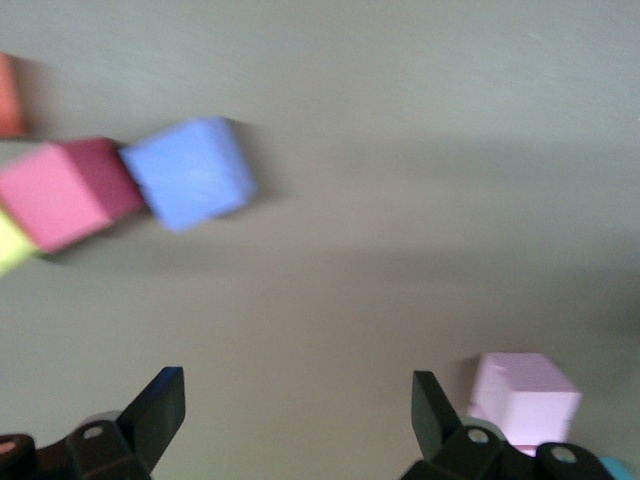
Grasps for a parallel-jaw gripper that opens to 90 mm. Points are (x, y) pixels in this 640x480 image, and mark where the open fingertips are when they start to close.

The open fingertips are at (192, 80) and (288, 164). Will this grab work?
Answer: No

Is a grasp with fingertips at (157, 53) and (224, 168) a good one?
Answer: No

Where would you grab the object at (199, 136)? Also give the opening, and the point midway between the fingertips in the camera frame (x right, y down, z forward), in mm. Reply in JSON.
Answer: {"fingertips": [[161, 120], [241, 213]], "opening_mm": 88, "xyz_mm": [-91, -58, 293]}

